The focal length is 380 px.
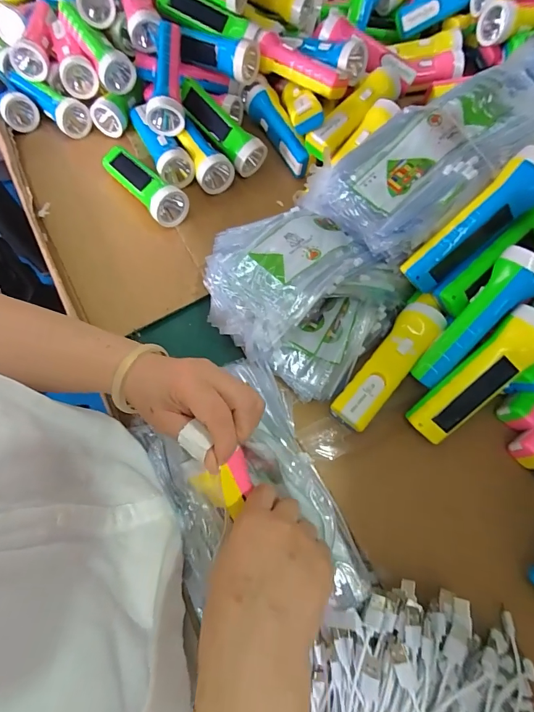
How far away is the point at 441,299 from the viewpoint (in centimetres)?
43.2

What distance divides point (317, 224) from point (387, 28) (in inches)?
18.35

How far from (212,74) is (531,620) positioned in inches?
31.70

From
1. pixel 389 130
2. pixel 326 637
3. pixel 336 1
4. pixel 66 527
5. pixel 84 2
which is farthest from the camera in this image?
pixel 336 1

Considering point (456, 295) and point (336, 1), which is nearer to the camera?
point (456, 295)

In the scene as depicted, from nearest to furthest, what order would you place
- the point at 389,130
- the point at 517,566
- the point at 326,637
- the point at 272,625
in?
the point at 272,625
the point at 326,637
the point at 517,566
the point at 389,130

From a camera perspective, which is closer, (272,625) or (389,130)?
(272,625)

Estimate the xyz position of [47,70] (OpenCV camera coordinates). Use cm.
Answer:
(-36.0, -46.9, 61.1)

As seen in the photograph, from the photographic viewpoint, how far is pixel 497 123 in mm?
450

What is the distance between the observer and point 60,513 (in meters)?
0.248

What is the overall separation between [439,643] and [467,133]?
0.515 m

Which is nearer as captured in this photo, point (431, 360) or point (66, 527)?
point (66, 527)

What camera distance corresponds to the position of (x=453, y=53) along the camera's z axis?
1.989 feet

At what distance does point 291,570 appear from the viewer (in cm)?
24.2

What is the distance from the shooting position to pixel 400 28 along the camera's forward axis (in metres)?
0.665

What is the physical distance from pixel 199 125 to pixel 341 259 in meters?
0.335

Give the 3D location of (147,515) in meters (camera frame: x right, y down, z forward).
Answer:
(-0.104, 0.139, 0.326)

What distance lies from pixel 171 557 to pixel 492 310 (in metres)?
0.382

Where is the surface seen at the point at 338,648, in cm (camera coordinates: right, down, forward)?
(5.7, 23.8, 31.1)

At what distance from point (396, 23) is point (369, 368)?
24.78 inches

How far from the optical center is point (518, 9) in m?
0.583

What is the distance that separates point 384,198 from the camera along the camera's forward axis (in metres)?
0.444

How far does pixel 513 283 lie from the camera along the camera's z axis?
0.375m
